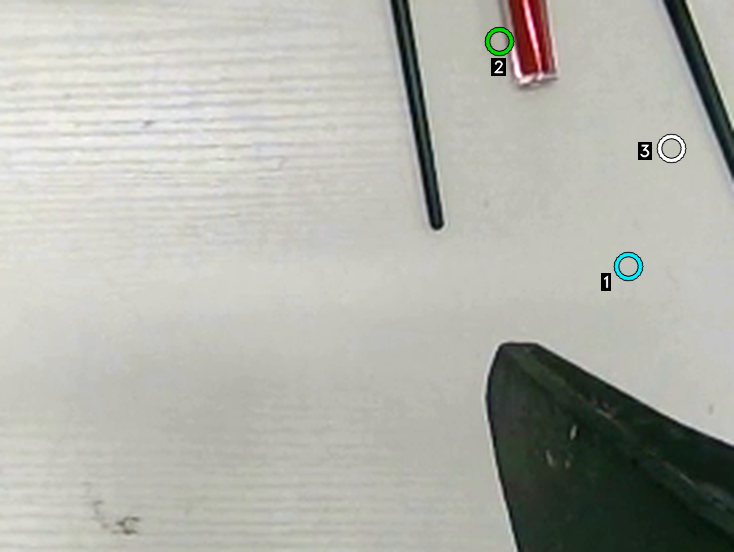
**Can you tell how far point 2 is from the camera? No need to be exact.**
approximately 35 cm

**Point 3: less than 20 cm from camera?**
no

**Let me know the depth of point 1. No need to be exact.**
approximately 36 cm

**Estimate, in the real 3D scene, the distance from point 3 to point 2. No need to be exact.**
approximately 7 cm

